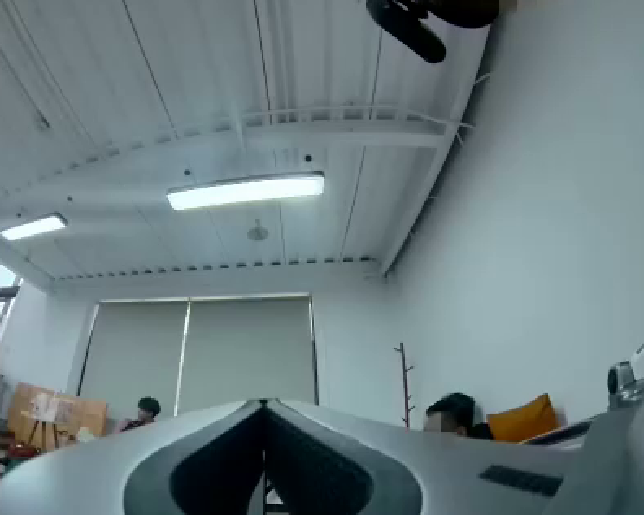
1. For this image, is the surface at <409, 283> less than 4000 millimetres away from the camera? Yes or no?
Yes
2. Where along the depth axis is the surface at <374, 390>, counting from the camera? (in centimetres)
270.8 centimetres.
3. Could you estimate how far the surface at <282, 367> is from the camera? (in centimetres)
I'd say 286.9 centimetres.
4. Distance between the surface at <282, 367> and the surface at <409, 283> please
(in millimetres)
My estimate is 1863 millimetres.
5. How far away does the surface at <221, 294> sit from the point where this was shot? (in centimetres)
It's about 305.2 centimetres away.
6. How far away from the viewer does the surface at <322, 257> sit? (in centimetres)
About 325.8 centimetres from the camera.
